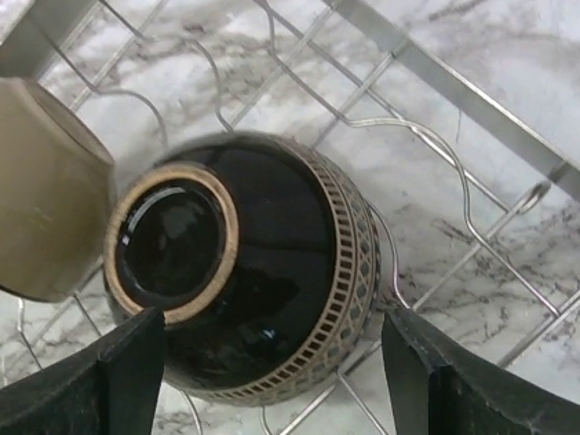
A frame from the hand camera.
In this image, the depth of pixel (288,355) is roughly 18 centimeters.
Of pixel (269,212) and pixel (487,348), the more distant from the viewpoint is pixel (487,348).
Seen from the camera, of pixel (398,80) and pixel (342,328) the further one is pixel (398,80).
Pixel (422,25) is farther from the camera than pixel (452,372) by 19 centimeters.
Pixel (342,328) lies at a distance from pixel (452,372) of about 10 centimeters.
